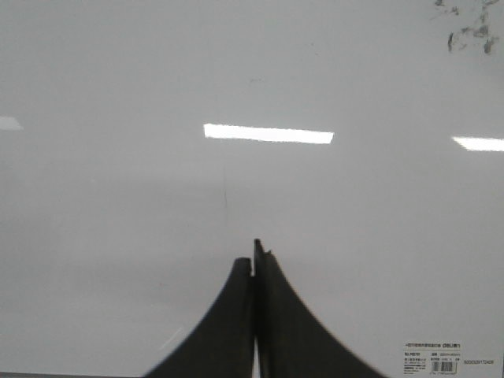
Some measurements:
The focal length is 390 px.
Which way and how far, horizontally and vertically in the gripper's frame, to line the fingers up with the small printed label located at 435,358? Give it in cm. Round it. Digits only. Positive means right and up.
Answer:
(15, -19)
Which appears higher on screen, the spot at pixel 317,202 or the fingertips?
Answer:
the spot at pixel 317,202
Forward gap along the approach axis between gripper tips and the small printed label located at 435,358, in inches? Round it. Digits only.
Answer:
6
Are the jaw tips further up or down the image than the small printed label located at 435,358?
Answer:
up
